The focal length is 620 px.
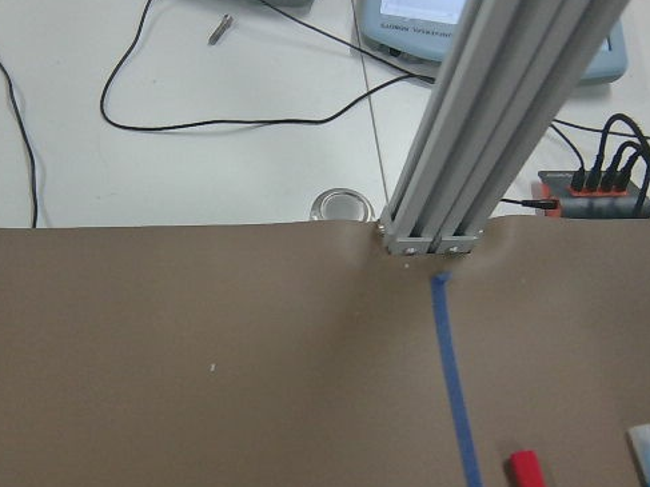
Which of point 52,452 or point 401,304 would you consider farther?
point 401,304

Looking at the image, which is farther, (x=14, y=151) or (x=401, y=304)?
(x=14, y=151)

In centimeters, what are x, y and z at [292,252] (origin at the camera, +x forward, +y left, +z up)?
(44.5, 2.3, -0.7)

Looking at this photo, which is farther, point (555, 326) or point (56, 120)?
point (56, 120)

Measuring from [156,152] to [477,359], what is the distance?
355mm

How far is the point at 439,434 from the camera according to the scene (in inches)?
15.81

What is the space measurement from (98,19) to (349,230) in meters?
0.398

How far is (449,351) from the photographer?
16.82 inches

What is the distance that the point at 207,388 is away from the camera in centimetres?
39.5

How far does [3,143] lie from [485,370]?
474mm

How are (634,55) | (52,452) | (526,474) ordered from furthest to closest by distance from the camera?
1. (634,55)
2. (526,474)
3. (52,452)

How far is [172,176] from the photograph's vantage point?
58.2 centimetres

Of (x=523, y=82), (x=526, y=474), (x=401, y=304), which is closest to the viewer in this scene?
(x=523, y=82)

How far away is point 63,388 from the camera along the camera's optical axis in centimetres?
38.2

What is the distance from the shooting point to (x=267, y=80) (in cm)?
64.9

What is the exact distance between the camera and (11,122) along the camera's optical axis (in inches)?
23.10

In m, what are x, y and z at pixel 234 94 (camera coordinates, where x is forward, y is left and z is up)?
(0.636, 0.093, 0.153)

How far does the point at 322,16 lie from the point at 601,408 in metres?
0.496

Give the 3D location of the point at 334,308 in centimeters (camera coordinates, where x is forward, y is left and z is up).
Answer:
(43.0, -0.6, -4.6)

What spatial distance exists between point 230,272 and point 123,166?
0.705 feet

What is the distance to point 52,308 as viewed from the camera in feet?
1.323

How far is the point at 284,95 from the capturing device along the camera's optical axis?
0.644 metres

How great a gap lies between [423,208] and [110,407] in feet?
0.794
